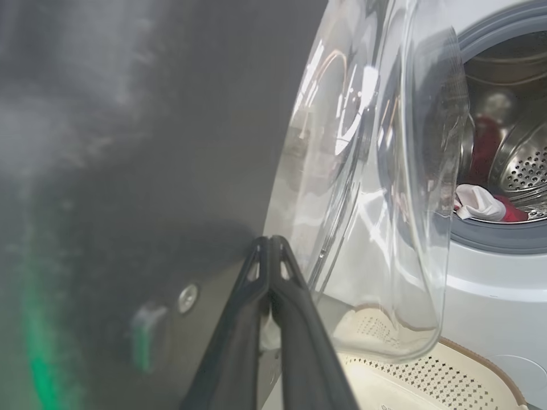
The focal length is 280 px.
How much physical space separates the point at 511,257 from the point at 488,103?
0.428 m

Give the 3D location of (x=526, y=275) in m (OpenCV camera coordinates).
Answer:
(0.408, 0.113, 0.429)

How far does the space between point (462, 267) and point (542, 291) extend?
11.6 centimetres

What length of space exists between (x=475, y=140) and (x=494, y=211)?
1.054ft

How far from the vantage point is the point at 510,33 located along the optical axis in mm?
332

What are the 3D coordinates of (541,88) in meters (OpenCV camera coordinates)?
(0.602, -0.263, 0.609)

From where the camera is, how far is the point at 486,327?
0.479 meters

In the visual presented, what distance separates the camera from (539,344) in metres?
0.443

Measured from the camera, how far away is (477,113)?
0.688 metres

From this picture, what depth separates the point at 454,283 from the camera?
1.586 ft

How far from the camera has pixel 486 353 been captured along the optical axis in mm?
503

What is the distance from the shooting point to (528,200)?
0.701 metres

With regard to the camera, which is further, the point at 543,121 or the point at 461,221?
the point at 543,121

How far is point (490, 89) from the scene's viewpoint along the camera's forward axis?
653 millimetres

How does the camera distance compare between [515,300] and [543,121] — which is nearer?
[515,300]

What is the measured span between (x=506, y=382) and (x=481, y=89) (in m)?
0.625

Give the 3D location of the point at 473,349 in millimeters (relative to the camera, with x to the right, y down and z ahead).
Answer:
(390, 282, 513)

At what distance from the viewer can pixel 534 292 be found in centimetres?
42.5

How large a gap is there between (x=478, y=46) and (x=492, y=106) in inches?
16.50

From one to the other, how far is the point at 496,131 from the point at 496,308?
460 millimetres
